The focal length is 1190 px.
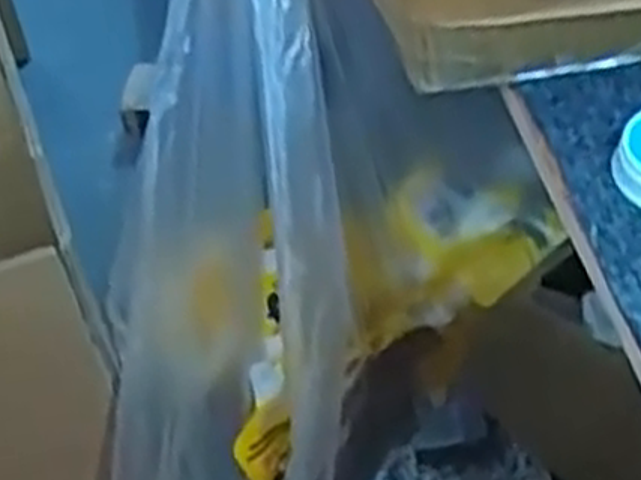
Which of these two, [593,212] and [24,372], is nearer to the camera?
[593,212]

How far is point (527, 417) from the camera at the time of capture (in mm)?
1112

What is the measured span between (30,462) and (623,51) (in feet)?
1.294

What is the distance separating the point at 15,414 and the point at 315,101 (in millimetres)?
237

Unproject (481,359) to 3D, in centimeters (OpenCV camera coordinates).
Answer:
(15.0, 11.1, 110.6)

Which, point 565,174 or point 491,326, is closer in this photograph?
point 565,174

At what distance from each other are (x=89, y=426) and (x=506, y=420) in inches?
21.38

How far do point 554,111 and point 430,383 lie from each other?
40.1 centimetres

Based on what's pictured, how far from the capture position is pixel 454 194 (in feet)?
2.869

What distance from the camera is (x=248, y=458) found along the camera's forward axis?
0.855 meters

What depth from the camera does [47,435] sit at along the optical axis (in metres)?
0.681

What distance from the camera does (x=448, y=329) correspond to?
2.952ft

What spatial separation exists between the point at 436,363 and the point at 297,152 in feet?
0.997

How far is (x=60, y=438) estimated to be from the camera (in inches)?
26.82

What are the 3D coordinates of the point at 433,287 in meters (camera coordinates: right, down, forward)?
(0.084, 0.035, 0.889)

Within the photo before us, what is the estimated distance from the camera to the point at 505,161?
33.81 inches

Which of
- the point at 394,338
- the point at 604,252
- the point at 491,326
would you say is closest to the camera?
the point at 604,252

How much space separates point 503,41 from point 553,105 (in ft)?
0.127

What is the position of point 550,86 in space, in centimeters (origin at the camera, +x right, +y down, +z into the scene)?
(11.0, -7.4, 56.4)

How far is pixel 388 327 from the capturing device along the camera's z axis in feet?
2.849

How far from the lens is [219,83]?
70.0 centimetres

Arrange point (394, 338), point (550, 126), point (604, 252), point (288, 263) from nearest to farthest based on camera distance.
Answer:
point (604, 252) < point (550, 126) < point (288, 263) < point (394, 338)

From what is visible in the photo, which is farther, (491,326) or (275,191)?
(491,326)
